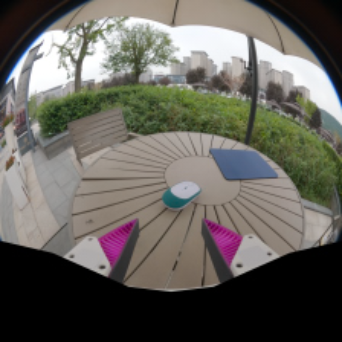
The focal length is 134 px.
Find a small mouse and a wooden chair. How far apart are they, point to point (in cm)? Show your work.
Small mouse: at (182, 194), depth ≈ 29.4 cm
Wooden chair: at (101, 133), depth ≈ 88.5 cm
Gap in the image plane ≈ 64.4 cm
Depth gap = 88.5 − 29.4 = 59.1 cm
Distance = √(gap in the image plane² + depth gap²) = √(64.4² + 59.1²) = 87.4 cm
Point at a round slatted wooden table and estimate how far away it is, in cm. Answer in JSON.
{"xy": [122, 191], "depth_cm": 33.0}
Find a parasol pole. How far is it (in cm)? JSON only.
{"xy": [254, 80], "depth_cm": 63.2}
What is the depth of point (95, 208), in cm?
27.6
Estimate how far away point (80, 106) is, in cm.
232.8
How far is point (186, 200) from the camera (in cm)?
28.7
